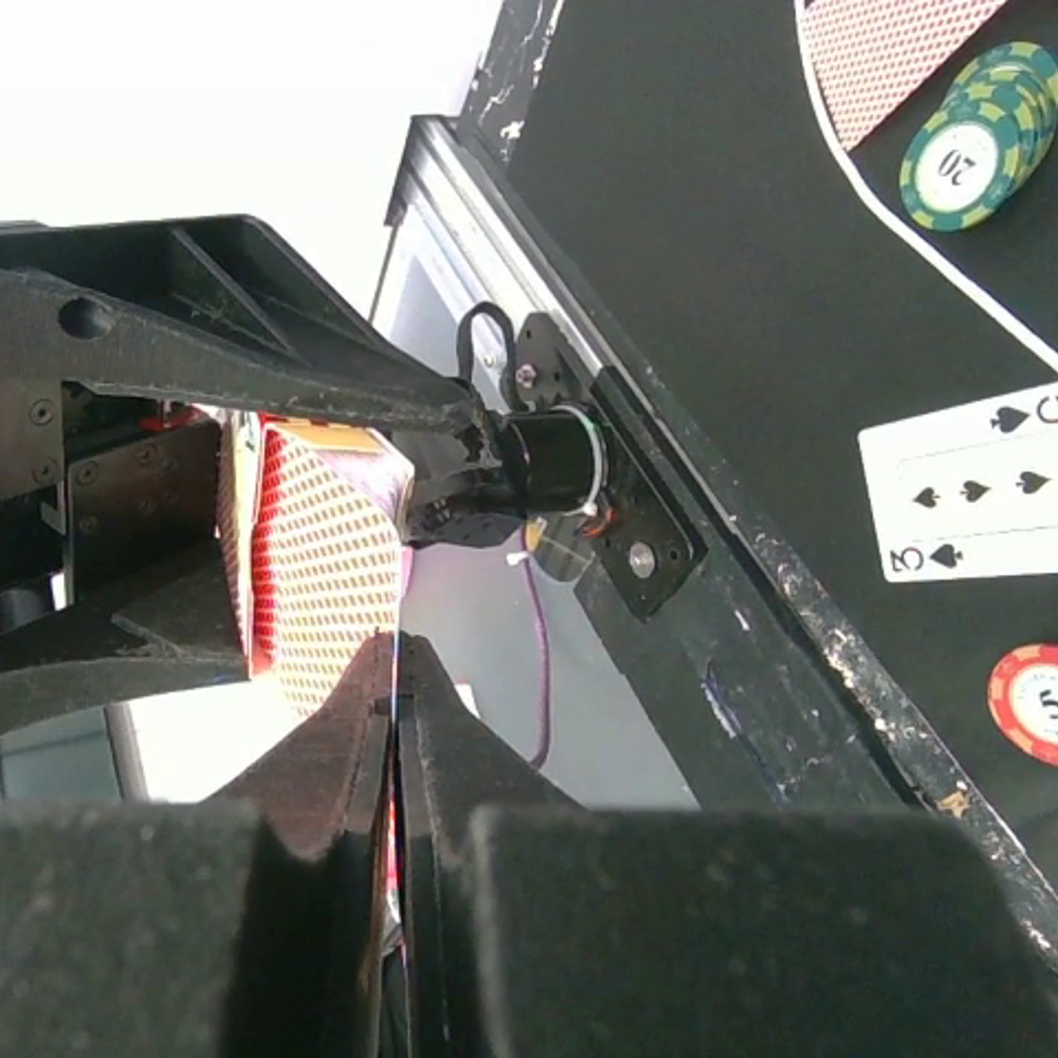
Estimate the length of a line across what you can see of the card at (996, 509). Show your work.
True size ≈ 6.4 cm
Edges: (976, 401), (1008, 574)
Size in the image = √((1008 - 976)² + (574 - 401)²) = 176 px
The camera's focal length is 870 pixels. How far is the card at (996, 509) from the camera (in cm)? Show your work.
Distance = focal length × true size / size in the image = 870 × 6.4 / 176 = 31.6 cm
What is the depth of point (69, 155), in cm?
58.0
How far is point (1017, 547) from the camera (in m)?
0.304
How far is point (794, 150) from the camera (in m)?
0.363
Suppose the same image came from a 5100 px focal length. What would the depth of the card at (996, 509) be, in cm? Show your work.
Distance = focal length × true size / size in the image = 5100 × 6.4 / 176 = 185.5 cm
